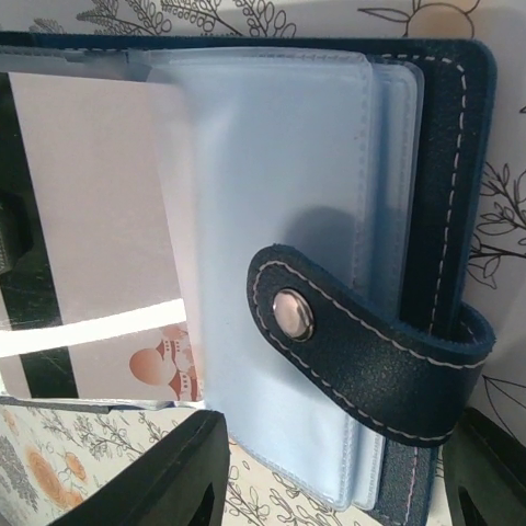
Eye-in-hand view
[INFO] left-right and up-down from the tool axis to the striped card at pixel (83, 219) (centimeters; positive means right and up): [-5.7, 3.7]
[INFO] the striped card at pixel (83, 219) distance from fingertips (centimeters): 7.2
